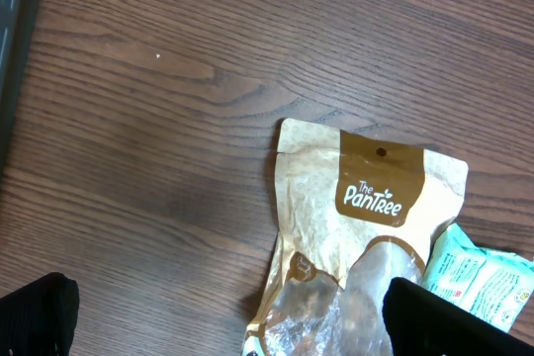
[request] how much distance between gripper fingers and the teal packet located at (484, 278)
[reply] Something like 24.7 cm.
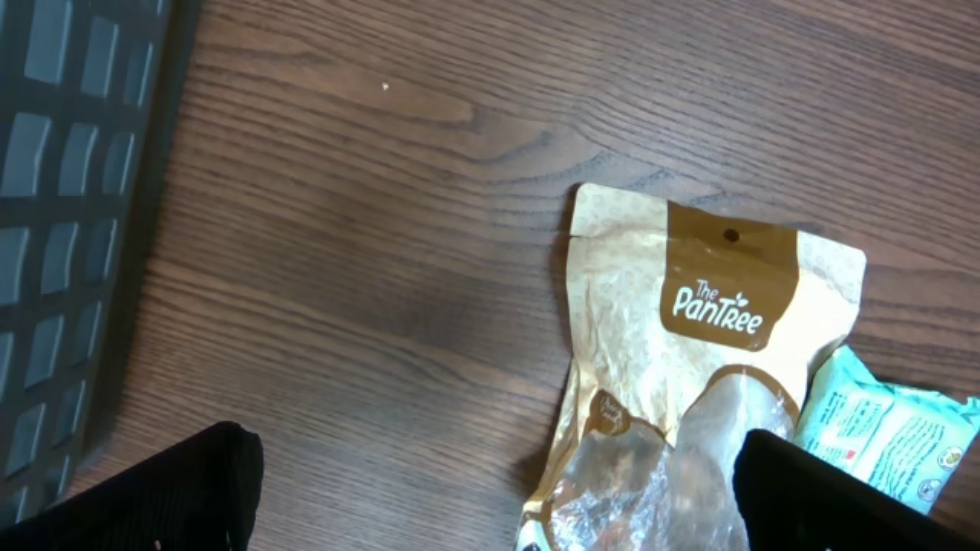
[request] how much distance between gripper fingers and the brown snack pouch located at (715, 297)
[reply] Something like 17.0 cm.
